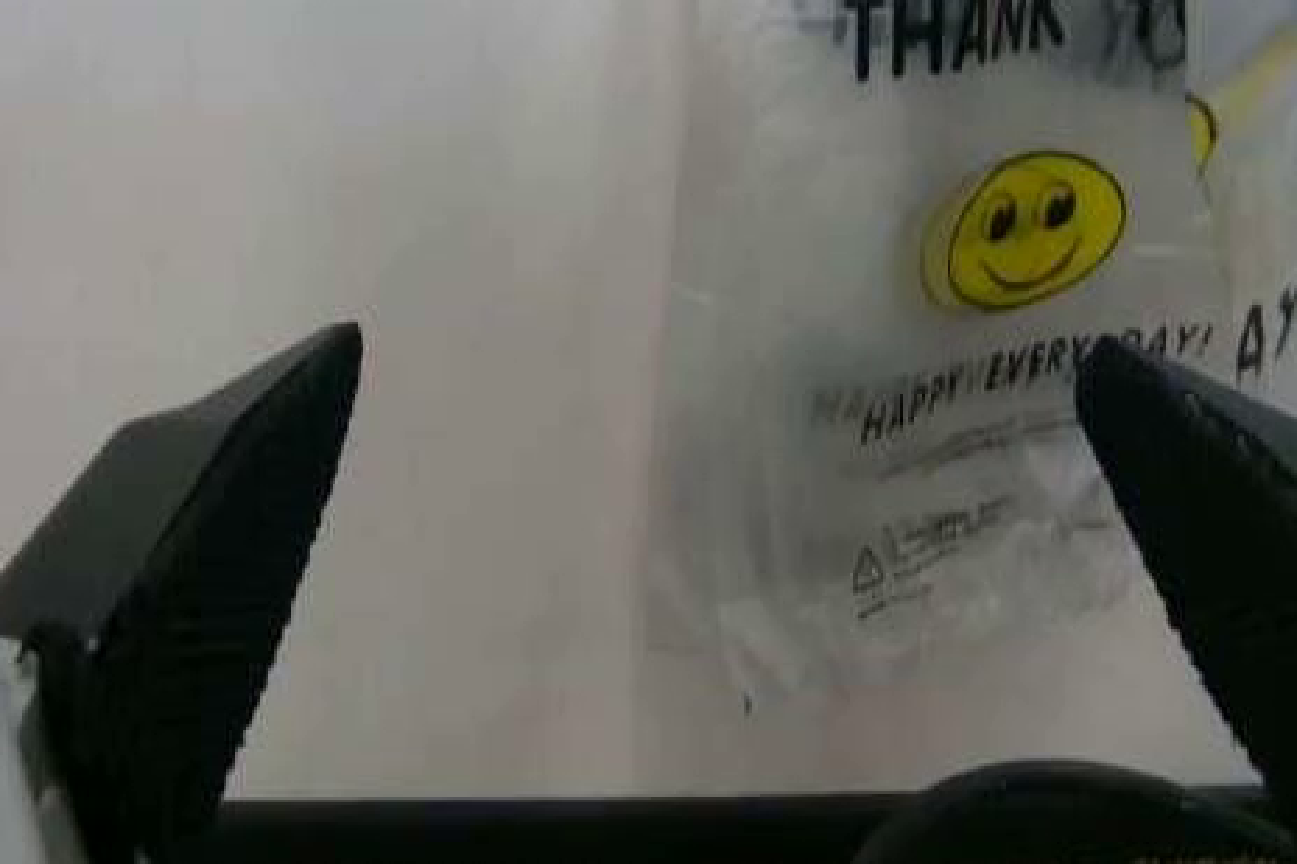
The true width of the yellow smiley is 0.069 m.
